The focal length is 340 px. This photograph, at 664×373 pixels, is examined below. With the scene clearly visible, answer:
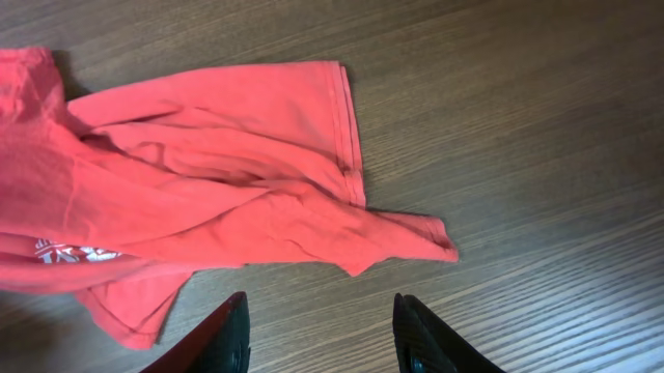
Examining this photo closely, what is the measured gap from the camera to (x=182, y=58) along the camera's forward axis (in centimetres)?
34.0

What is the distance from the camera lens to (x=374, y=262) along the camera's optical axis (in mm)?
312

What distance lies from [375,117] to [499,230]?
0.160 m

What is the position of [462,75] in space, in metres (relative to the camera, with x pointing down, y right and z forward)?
(-0.110, 0.133, 0.334)

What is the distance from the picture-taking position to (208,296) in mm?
314

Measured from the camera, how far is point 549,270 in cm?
31.2

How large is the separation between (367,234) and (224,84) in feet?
0.666

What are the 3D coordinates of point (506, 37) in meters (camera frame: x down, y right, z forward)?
(-0.149, 0.180, 0.337)

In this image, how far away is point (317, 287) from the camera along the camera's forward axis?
31.4 cm

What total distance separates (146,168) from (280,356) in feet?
0.722

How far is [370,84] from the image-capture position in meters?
0.334

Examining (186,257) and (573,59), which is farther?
(573,59)

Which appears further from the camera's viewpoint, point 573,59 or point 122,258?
point 573,59

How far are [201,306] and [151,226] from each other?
0.088 m

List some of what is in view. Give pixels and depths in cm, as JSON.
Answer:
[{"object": "shirt", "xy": [208, 177], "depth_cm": 32.3}]

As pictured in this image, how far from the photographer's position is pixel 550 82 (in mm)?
331

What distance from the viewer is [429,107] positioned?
13.03 inches
